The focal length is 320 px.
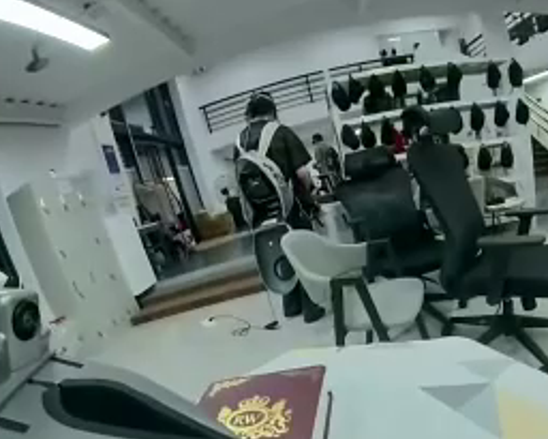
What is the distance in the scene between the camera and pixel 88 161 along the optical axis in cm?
469.9

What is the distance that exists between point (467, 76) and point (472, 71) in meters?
0.065

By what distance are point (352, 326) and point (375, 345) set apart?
2.363 ft

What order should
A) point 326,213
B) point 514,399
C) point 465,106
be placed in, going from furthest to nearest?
point 465,106 > point 326,213 > point 514,399

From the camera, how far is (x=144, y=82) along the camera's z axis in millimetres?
4043

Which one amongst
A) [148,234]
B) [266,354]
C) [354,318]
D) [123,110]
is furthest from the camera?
[123,110]

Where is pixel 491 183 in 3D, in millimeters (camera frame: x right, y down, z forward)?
(2142, -488, 2900)

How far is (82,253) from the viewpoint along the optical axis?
134.07 inches

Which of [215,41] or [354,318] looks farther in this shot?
[215,41]

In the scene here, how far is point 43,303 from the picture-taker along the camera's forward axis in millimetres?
3063

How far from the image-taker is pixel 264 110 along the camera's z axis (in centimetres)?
213.2

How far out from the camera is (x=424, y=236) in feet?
6.445

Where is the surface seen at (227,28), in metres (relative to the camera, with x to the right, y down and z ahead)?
(-0.565, -2.180, 3.728)

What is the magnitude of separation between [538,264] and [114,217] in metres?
4.395

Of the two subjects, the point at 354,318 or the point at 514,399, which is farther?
the point at 354,318

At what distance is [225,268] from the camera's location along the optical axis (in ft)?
13.222

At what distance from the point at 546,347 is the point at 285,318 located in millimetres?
1863

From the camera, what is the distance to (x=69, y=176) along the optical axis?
3.616 meters

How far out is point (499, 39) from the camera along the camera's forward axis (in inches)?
130.35

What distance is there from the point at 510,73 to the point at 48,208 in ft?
15.673

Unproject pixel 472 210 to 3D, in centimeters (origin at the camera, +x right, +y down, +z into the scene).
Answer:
(91.7, -8.5, 137.5)

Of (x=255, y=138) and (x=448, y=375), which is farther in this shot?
(x=255, y=138)

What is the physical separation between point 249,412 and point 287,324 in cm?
217.5
